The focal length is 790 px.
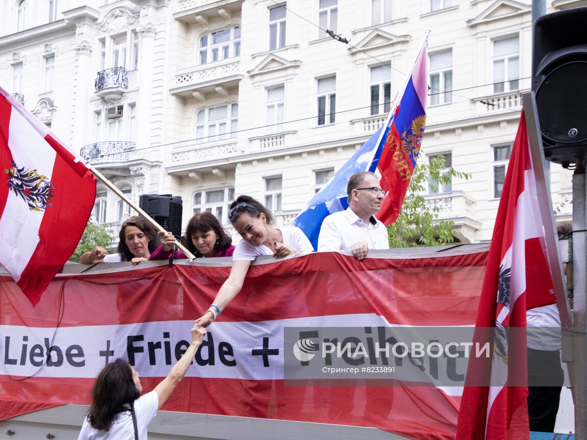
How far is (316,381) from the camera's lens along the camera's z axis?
4.91 meters

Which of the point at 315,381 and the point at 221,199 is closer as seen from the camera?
the point at 315,381

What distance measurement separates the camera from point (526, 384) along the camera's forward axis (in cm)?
374

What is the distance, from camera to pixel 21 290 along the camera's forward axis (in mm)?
6531

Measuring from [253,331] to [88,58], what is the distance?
30113 millimetres

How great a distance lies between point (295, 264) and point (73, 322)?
6.96 feet

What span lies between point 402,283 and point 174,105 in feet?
87.7

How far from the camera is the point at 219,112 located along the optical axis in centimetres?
3000

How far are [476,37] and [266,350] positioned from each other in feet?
67.2

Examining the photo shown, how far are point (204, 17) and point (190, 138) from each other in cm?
474

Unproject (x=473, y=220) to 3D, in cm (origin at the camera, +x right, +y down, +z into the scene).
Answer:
(515, 2, 2275)

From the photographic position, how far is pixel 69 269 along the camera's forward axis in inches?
252

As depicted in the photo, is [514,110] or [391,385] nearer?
[391,385]

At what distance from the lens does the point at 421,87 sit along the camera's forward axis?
8.38 meters

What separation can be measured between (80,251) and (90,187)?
2042cm

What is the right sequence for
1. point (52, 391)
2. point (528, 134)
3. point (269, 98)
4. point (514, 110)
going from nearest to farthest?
1. point (528, 134)
2. point (52, 391)
3. point (514, 110)
4. point (269, 98)

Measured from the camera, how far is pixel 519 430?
3.79 meters

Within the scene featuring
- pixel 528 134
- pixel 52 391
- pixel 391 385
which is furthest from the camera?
pixel 52 391

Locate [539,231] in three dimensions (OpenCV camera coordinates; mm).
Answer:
(1221, 59, 3939)

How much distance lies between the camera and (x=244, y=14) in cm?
2918

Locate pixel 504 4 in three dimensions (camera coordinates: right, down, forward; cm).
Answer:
(617, -632, 2325)

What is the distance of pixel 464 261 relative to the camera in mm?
4575

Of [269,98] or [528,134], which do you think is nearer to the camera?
[528,134]
